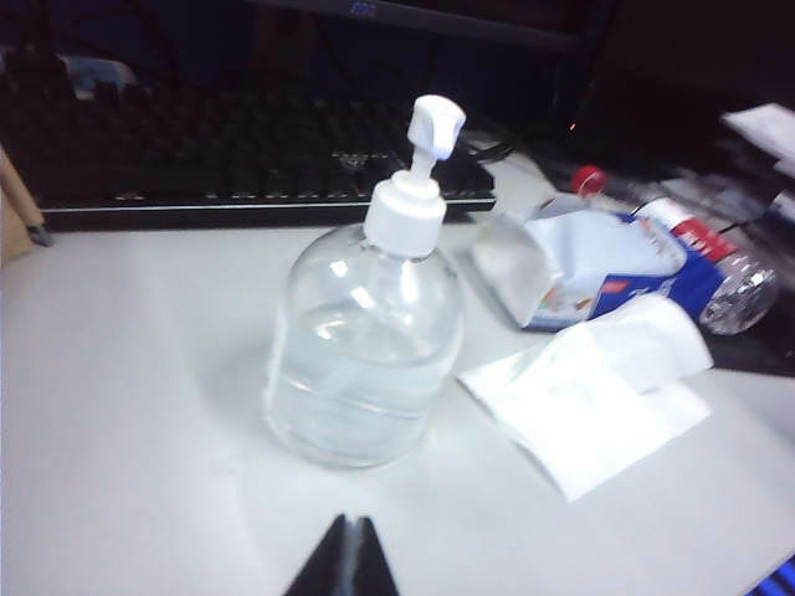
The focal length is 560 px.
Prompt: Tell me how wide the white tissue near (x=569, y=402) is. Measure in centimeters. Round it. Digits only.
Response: 9

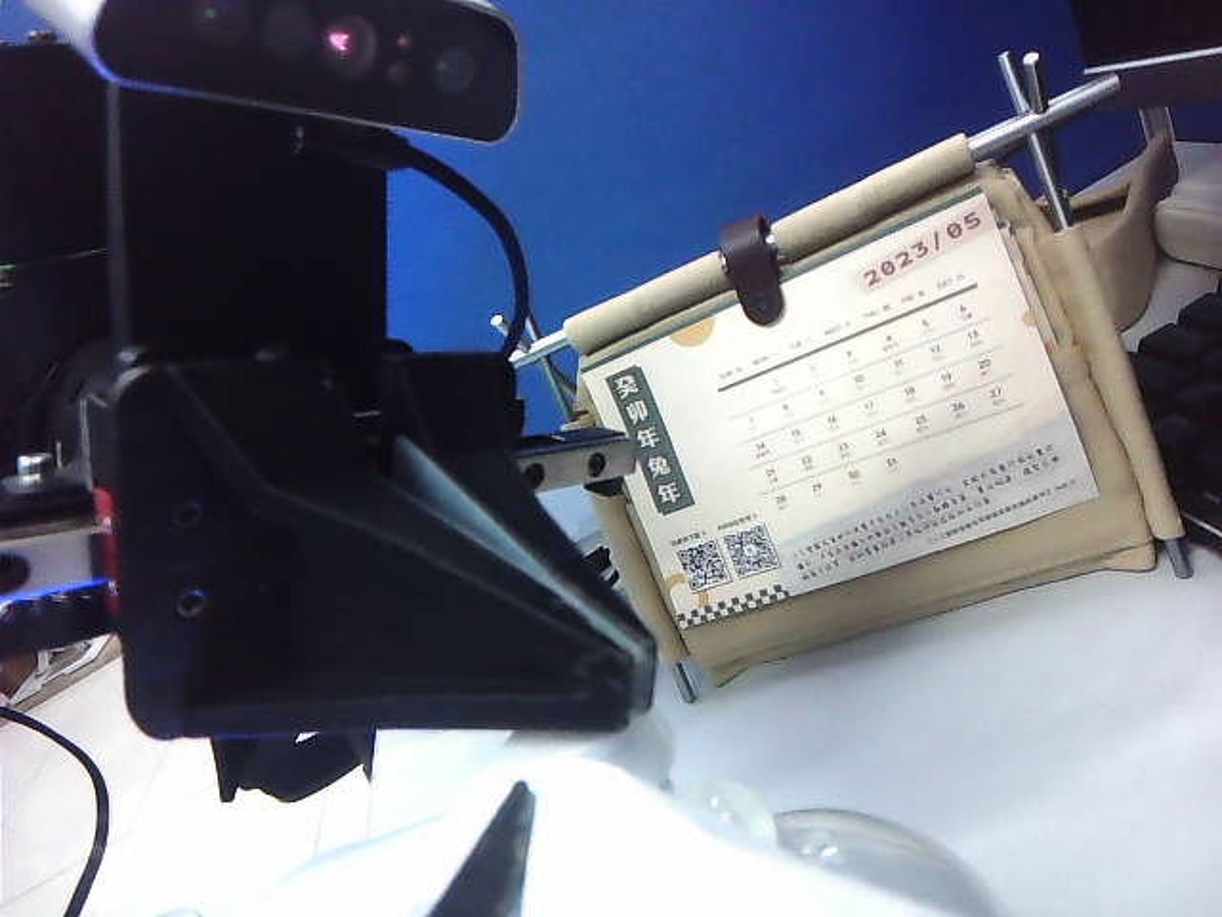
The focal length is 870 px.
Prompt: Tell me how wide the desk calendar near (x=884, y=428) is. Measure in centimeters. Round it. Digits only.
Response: 11

